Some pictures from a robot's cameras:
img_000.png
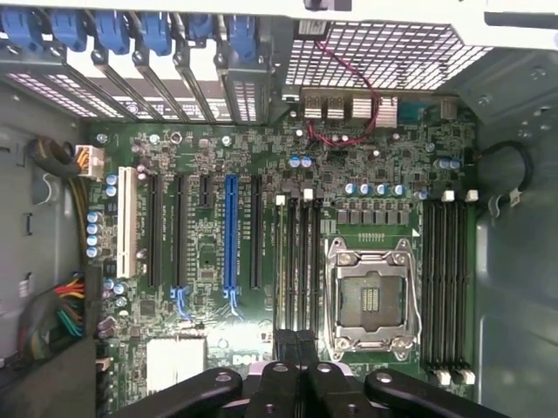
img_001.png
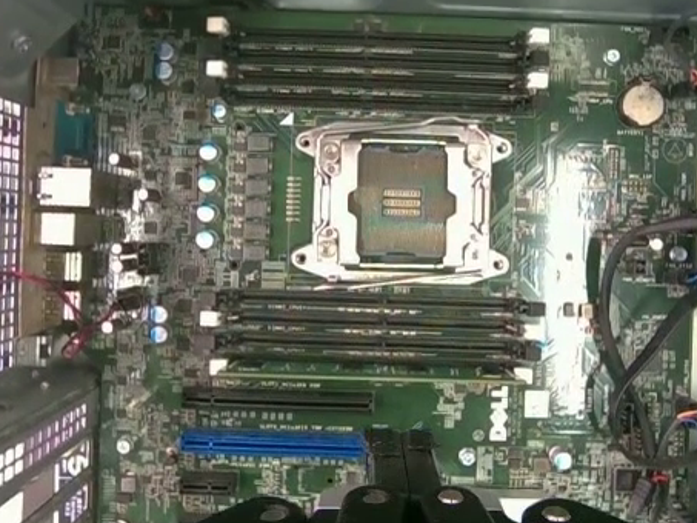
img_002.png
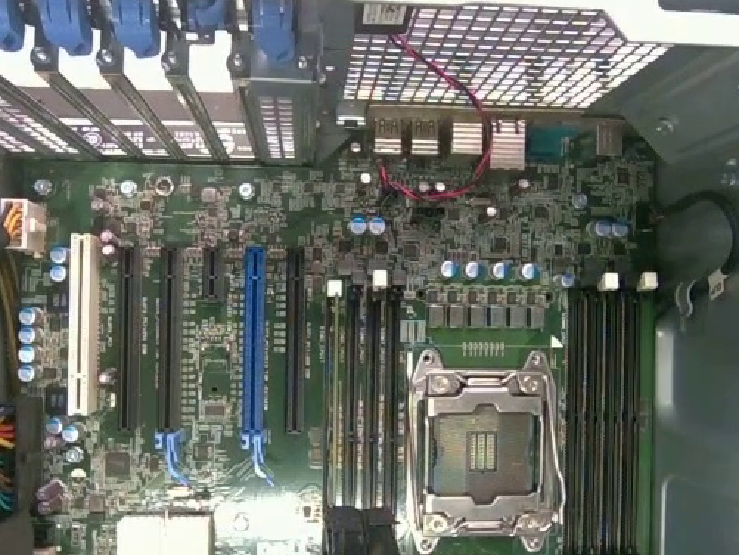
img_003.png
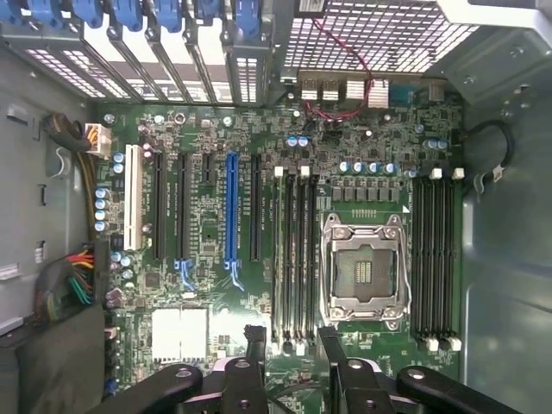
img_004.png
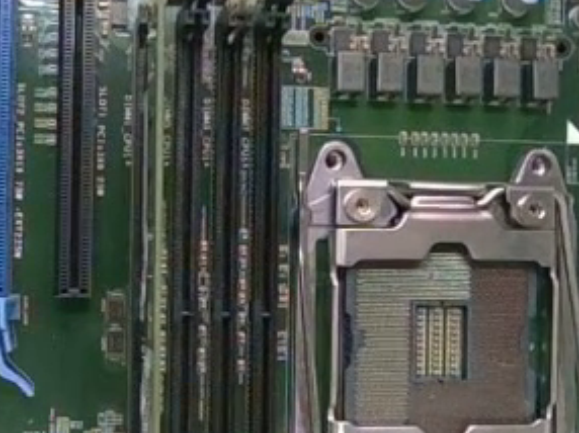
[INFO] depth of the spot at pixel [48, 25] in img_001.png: 23.2 cm
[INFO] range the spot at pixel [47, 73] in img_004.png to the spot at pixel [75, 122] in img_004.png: 1.5 cm
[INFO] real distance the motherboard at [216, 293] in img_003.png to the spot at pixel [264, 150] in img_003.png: 13.1 cm
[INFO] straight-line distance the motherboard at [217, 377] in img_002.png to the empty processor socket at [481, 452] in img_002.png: 13.9 cm
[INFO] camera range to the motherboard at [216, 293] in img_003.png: 29.4 cm
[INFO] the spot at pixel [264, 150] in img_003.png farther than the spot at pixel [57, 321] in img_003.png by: 8.2 cm
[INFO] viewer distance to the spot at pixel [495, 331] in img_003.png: 26.7 cm
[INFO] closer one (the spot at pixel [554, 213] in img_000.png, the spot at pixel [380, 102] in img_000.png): the spot at pixel [554, 213] in img_000.png
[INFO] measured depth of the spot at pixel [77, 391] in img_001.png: 28.3 cm
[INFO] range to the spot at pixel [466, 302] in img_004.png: 21.9 cm
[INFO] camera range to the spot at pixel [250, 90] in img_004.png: 21.1 cm
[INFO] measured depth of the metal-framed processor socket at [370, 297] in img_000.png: 28.5 cm
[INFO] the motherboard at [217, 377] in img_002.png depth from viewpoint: 28.5 cm
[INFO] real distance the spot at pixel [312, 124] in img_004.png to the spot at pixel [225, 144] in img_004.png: 2.4 cm
